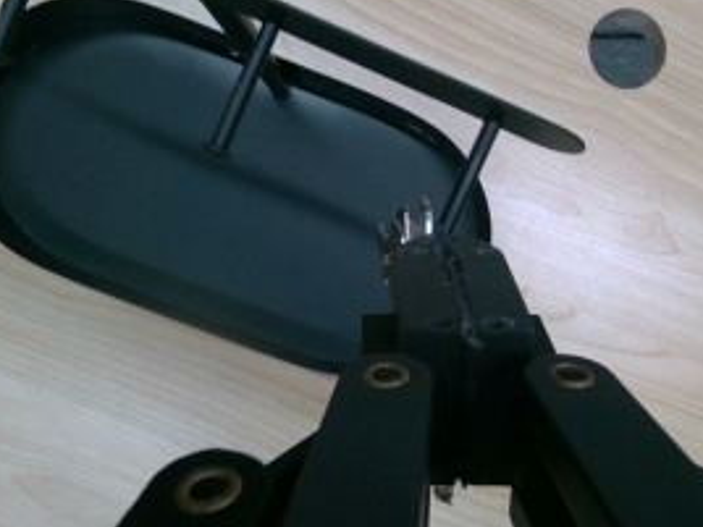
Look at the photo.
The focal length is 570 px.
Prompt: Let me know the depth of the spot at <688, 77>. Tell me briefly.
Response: Looks like 0.335 m.

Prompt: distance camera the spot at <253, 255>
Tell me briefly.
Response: Somewhere near 0.340 m.

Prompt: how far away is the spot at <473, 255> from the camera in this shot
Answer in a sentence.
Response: It's roughly 0.136 m from the lens.

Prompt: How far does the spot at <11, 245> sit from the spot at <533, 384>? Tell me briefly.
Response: approx 0.346 m

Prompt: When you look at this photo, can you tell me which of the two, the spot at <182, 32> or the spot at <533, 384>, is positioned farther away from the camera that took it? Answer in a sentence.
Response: The spot at <182, 32> sits farther back.

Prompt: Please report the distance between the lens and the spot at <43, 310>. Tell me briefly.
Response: 0.345 m.

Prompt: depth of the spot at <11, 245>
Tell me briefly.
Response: Roughly 0.342 m.

